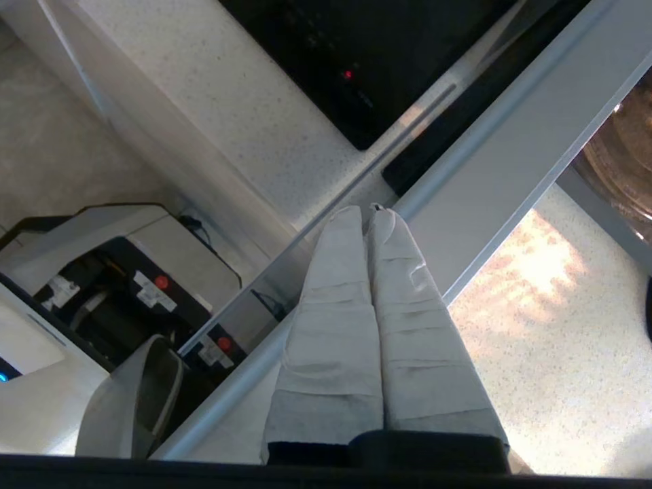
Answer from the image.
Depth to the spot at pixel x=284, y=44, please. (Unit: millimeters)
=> 404 mm
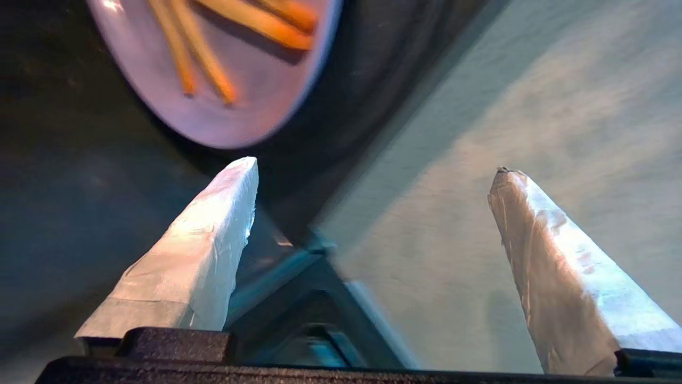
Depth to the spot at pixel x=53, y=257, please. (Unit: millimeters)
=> 229 mm
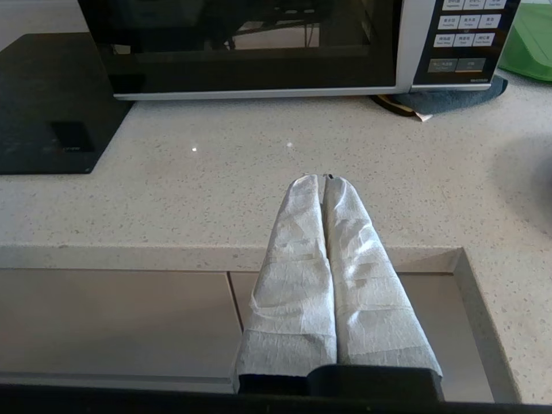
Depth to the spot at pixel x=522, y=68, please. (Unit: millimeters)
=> 542 mm
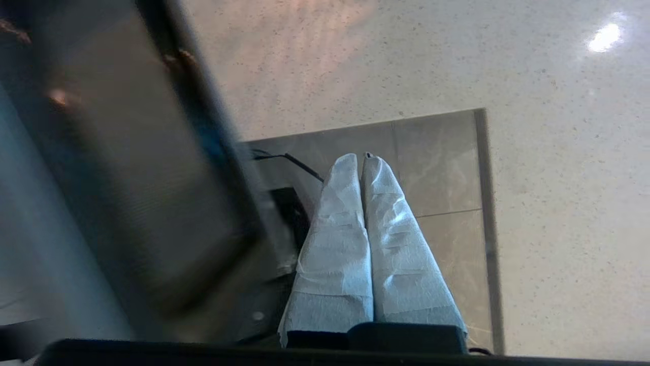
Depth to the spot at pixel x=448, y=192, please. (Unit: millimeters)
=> 416 mm
